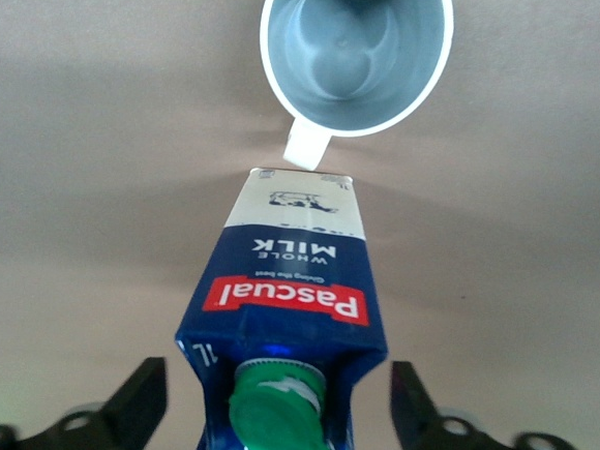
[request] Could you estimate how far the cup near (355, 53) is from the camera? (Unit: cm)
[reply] 25.1
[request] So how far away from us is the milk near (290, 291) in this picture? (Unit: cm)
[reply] 14.1
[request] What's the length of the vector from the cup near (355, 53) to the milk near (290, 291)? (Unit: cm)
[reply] 17.5
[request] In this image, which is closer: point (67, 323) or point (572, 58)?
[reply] point (572, 58)
